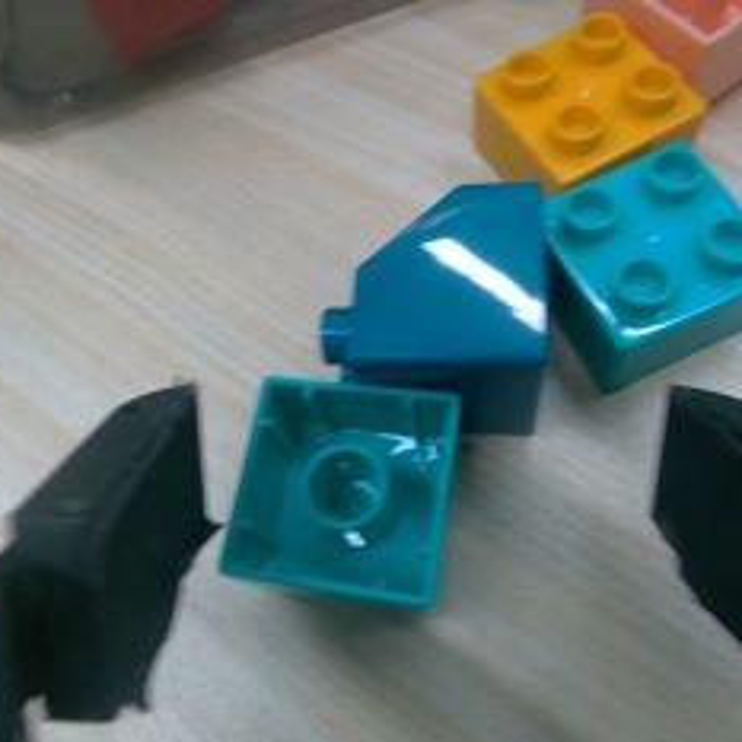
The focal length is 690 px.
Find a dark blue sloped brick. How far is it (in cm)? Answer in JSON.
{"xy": [447, 304], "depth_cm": 10.4}
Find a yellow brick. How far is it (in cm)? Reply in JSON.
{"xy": [587, 100], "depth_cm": 12.7}
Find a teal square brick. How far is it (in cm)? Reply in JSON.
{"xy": [660, 262], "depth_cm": 11.0}
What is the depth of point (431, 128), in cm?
15.8
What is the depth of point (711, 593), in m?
0.08
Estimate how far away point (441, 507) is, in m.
0.10
